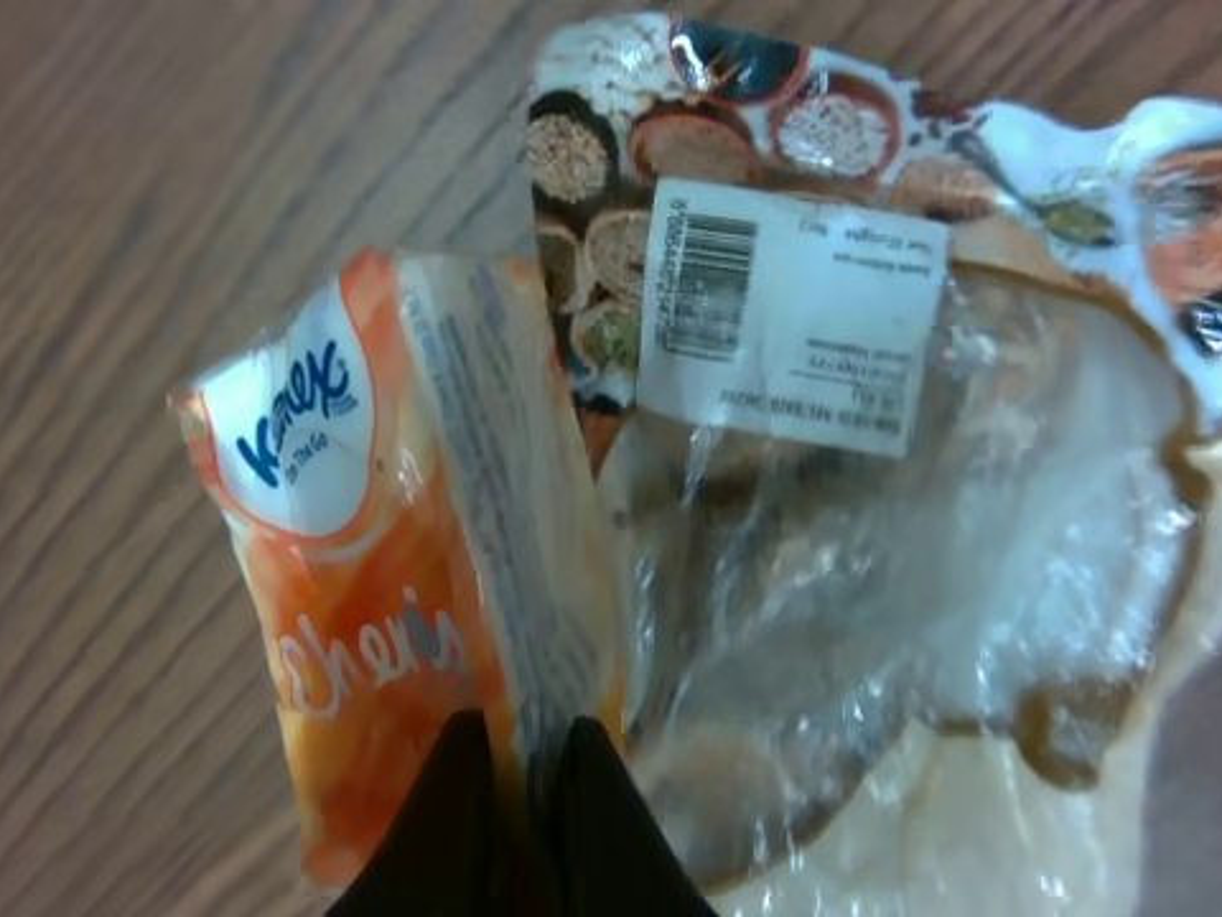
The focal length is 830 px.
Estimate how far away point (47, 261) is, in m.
0.180
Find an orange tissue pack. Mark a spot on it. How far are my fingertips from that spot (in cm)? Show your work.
Where the fingertips would meet: at (535, 758), depth ≈ 9.5 cm
Orange tissue pack: at (390, 612), depth ≈ 9.0 cm
Ahead = object depth - fingertip depth = 9.0 - 9.5 = -0.5 cm
Right of the fingertips ≈ -1.6 cm
Down from the fingertips ≈ -1.8 cm
Distance = √(ahead² + right² + down²) = √((-0.5)² + (-1.6)² + (-1.8)²) = 2.5 cm
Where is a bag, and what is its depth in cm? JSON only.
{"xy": [953, 561], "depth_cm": 15.2}
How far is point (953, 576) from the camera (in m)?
0.153
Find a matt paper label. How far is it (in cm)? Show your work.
Pixel: (787, 322)
Edges: (646, 294), (927, 340)
Size in the image = √((927 - 646)² + (340 - 294)²) = 285 px
Real size ≈ 4.8 cm
Distance = focal length × real size / size in the image = 830 × 4.8 / 285 = 14.0 cm
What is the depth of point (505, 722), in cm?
8.0
